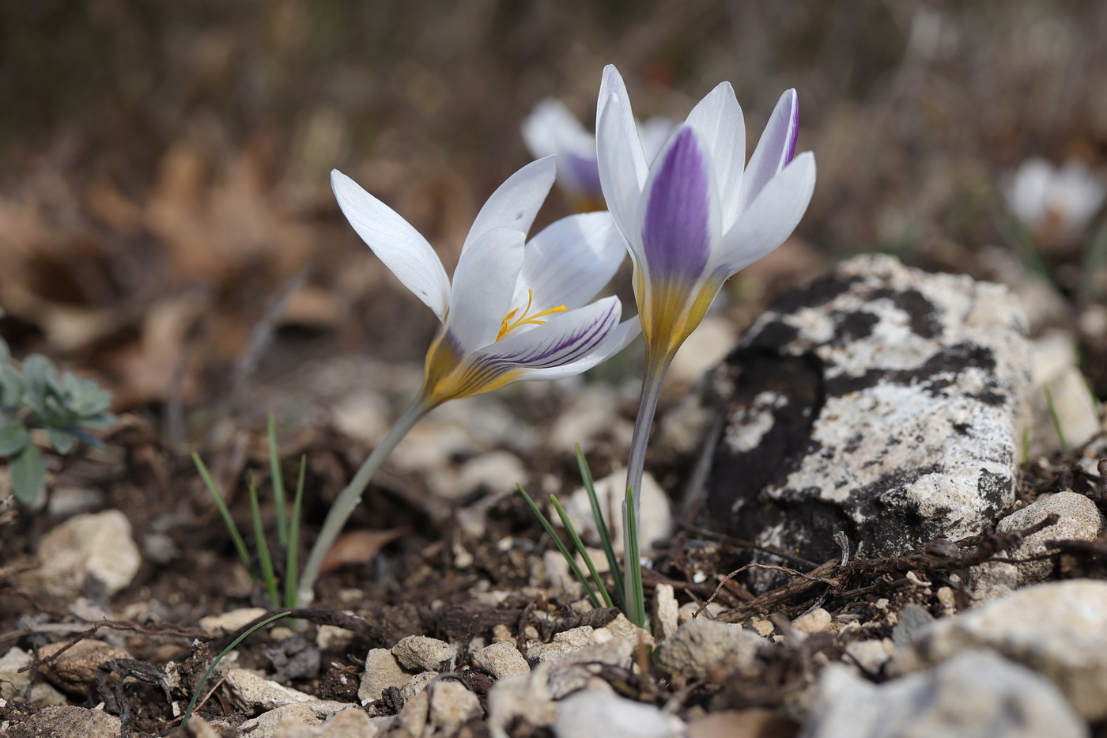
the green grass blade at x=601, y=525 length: 28 millimetres
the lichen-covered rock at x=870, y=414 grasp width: 57 millimetres
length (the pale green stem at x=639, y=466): 41 millimetres
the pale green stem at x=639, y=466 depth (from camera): 196 millimetres
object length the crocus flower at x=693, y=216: 80 millimetres
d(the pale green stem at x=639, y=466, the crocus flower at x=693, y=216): 44 millimetres
